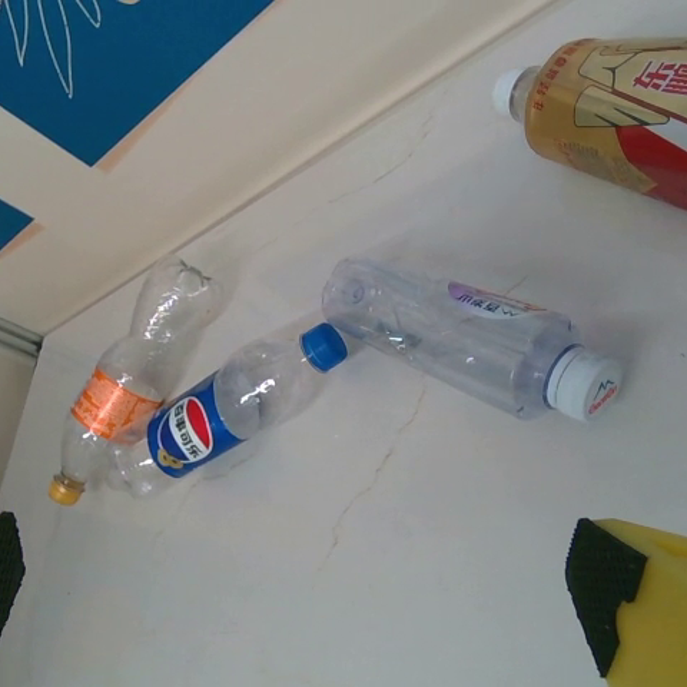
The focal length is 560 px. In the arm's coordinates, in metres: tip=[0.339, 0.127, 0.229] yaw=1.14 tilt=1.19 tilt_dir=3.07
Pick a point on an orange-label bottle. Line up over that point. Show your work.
Orange-label bottle: pixel (647, 115)
Going straight down, the gripper lands at: (638, 647)
Gap right in the picture ~ 0.083 m
Gap up in the picture ~ 0.207 m
Picture right, in the arm's axes = (cos(yaw), sin(yaw)) = (cos(1.14), sin(1.14)) = (0.418, 0.909)
Picture up, in the arm's axes = (-sin(yaw), cos(yaw)) = (-0.909, 0.418)
Move = gap right * picture right + gap up * picture up = 0.083 * (0.418, 0.909) + 0.207 * (-0.909, 0.418) = (-0.153, 0.162) m
Target = tip + move = (0.339, 0.127) + (-0.153, 0.162) = (0.186, 0.289) m
Length of the move = sqrt((-0.153)**2 + 0.162**2) = 0.223 m
Already lined up (within 0.02 m)? 0.223 >= 0.02, so no
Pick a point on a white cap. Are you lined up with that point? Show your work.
White cap: pixel (583, 385)
Going straight down, the gripper lands at: (638, 647)
Gap right in the picture ~ 0.018 m (as if seen from straight overhead; perspective puts the point's pixel left of the landing spot)
Gap up in the picture ~ 0.098 m
Picture right, in the arm's axes = (cos(yaw), sin(yaw)) = (cos(1.14), sin(1.14)) = (0.418, 0.909)
Picture up, in the arm's axes = (-sin(yaw), cos(yaw)) = (-0.909, 0.418)
Move = gap right * picture right + gap up * picture up = 0.018 * (0.418, 0.909) + 0.098 * (-0.909, 0.418) = (-0.082, 0.057) m
Target = tip + move = (0.339, 0.127) + (-0.082, 0.057) = (0.257, 0.184) m
Length of the move = sqrt((-0.082)**2 + 0.057**2) = 0.100 m
Lined up (within 0.02 m)? 0.100 >= 0.02, so no
